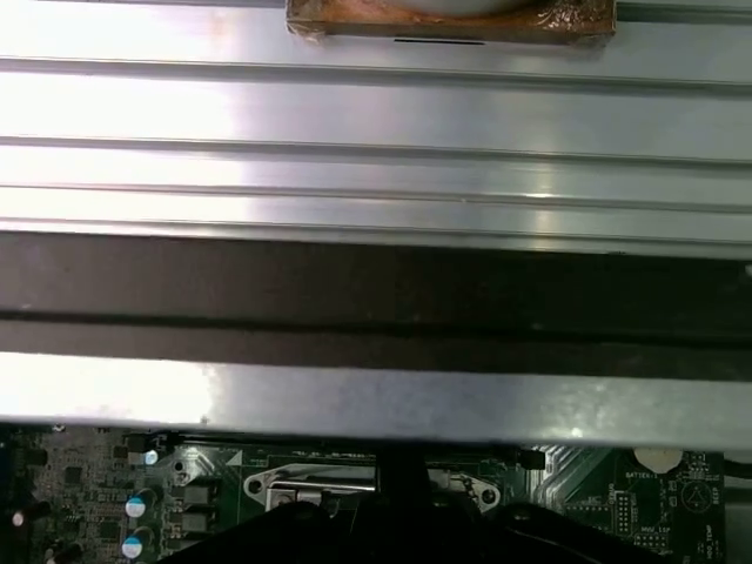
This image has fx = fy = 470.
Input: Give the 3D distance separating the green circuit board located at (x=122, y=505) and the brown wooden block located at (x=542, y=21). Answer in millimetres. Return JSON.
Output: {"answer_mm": 284}
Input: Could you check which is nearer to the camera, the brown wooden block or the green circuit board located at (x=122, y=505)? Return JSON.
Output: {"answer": "green circuit board"}
